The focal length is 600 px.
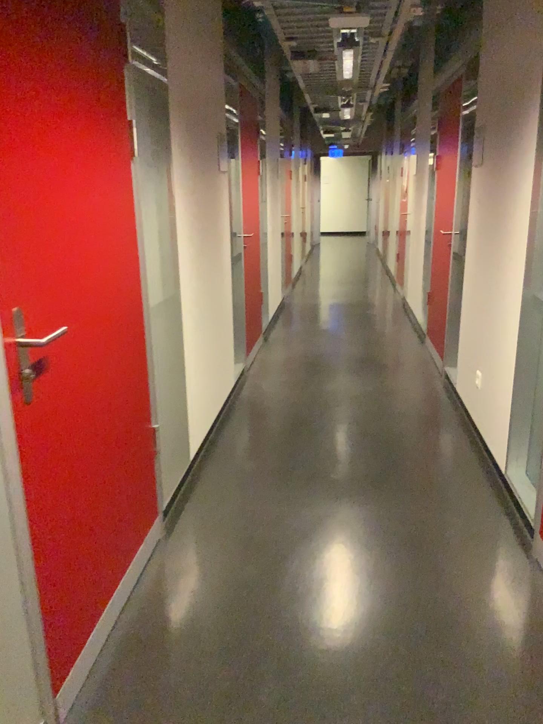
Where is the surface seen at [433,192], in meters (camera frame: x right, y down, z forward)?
(1.32, -1.31, 4.89)

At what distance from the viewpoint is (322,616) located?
2.02m

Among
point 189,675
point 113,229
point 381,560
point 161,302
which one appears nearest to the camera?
point 189,675

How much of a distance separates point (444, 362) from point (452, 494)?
5.94 feet

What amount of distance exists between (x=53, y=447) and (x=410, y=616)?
1292mm

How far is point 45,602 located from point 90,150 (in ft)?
4.12

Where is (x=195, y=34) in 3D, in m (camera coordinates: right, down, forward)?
(-0.38, -1.60, 3.02)

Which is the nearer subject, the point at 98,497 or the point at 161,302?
the point at 98,497

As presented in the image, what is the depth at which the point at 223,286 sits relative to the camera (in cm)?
409

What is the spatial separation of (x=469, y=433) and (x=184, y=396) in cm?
166

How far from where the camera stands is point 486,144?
3029 mm

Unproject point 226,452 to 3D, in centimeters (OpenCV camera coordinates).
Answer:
(-24, 54, 334)

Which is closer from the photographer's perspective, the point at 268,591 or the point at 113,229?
the point at 113,229

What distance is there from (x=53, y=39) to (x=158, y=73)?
900mm

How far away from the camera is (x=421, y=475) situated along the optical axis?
3004mm

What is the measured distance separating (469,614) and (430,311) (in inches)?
122

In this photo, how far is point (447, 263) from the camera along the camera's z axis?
428 centimetres

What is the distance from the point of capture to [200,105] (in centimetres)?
310

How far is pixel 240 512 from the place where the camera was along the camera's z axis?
106 inches

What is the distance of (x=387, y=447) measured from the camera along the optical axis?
333 cm

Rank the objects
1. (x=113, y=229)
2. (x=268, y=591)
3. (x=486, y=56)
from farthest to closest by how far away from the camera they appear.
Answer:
(x=486, y=56)
(x=268, y=591)
(x=113, y=229)

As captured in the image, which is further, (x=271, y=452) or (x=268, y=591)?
(x=271, y=452)

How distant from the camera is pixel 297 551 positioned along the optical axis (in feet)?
7.86
